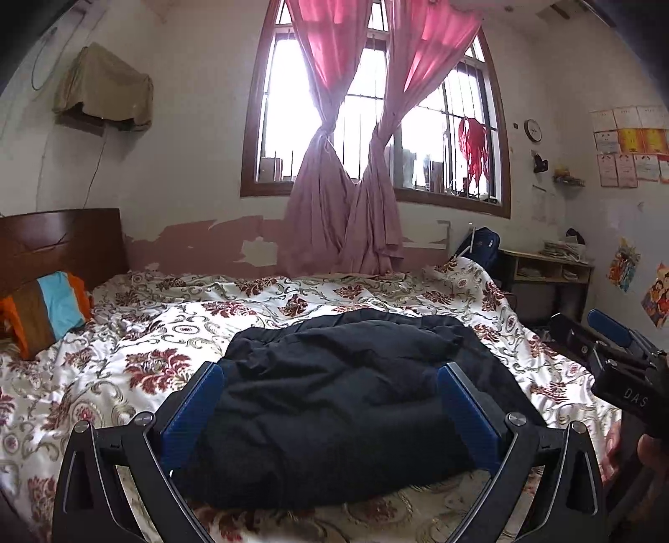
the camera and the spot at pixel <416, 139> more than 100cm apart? Yes.
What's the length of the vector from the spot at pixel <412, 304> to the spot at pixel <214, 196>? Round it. That's roughly 120cm.
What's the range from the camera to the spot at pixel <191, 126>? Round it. 116cm, roughly.
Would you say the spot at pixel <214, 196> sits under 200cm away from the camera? Yes.
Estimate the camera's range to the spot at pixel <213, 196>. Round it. 130cm, roughly.
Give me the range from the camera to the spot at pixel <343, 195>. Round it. Estimated at 132cm.
